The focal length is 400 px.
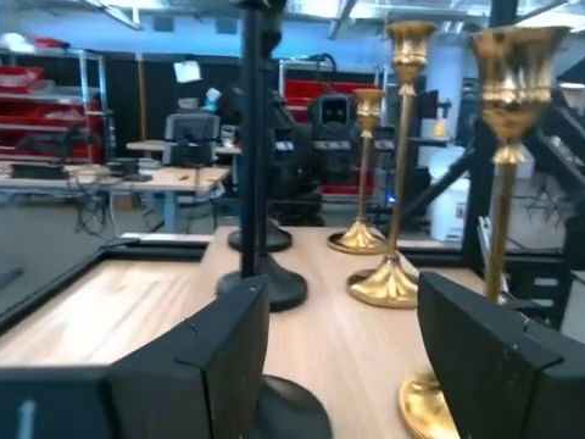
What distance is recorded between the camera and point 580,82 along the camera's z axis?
15.110 ft

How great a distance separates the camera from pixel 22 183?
2.066m

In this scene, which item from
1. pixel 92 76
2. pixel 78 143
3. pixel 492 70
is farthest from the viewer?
pixel 92 76

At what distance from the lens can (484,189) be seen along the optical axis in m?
0.758

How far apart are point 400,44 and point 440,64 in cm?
508.5

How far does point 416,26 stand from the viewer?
0.253m

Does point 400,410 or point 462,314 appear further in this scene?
point 400,410

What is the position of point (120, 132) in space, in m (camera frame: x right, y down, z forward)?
(-2.119, -1.072, 4.953)

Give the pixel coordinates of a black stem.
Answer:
(252, 134)

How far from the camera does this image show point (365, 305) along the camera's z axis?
0.936 ft

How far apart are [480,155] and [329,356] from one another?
65.1 centimetres

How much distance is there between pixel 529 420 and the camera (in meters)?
0.059

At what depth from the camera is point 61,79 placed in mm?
4840

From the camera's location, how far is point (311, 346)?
0.231 meters

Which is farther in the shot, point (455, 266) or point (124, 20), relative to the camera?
point (124, 20)

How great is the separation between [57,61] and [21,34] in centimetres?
50.5

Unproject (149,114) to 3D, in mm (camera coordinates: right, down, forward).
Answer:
(-1769, -1306, 4974)

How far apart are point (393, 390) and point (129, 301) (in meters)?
0.518
